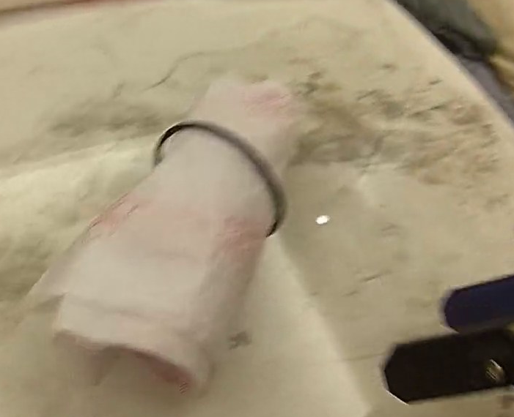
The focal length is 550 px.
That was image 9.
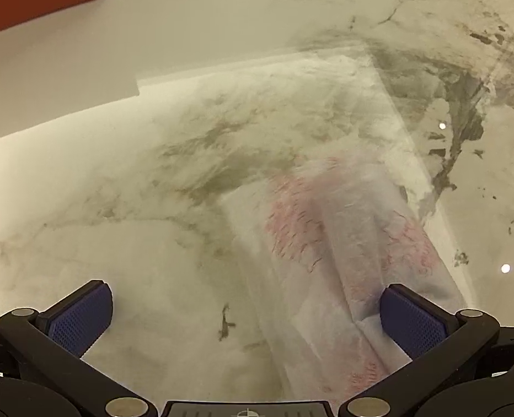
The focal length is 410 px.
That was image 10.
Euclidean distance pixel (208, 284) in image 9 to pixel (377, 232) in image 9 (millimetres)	121
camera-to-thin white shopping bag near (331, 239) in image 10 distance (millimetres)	166
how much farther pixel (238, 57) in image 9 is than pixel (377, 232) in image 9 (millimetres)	61
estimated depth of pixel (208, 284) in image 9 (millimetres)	167
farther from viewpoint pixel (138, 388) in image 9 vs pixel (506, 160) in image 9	pixel (506, 160) in image 9
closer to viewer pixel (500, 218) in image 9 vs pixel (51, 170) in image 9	pixel (51, 170) in image 9
